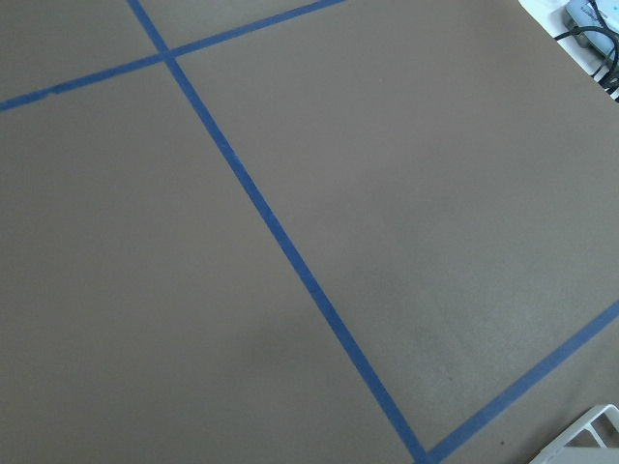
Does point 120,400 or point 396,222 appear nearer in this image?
point 120,400

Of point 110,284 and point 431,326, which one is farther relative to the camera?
point 431,326

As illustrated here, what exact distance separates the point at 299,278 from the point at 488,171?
0.209 m

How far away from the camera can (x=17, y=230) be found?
0.320 m

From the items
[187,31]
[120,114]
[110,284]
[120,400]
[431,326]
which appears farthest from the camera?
[187,31]

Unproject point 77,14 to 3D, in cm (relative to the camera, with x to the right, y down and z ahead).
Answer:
(-21.3, -19.8, 40.8)

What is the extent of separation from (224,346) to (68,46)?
0.298 meters

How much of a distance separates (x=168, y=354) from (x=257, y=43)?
0.971ft

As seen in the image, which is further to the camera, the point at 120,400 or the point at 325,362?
the point at 325,362

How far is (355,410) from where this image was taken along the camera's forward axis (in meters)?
0.308

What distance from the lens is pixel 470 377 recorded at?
0.331 metres

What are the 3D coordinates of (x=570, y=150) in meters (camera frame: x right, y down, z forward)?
(0.256, -0.079, 0.440)

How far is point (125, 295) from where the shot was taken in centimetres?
31.4

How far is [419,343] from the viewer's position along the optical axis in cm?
33.5

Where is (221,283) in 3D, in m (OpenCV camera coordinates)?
(-0.066, 0.039, 0.329)

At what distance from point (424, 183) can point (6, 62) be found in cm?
37.1

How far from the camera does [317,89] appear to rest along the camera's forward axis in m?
0.419

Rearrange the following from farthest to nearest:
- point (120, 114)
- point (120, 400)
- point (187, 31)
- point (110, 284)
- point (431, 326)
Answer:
1. point (187, 31)
2. point (120, 114)
3. point (431, 326)
4. point (110, 284)
5. point (120, 400)

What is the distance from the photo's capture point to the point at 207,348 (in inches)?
12.15

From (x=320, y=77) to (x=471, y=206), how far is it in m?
0.184

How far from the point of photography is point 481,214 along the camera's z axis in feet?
1.286

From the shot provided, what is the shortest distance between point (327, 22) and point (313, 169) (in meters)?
0.178

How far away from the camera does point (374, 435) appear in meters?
0.304
